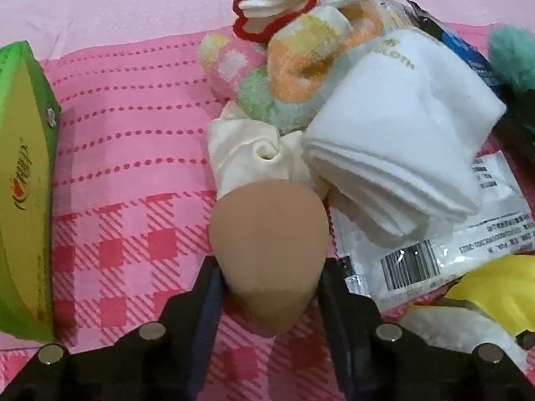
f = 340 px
What's the minimum gripper opening that fits around the tan makeup sponge? Report lengths in cm. Just the number. -> 3.6
What's the distance from my viewpoint to the tan makeup sponge? Report lengths in cm. Just the number. -> 10.7
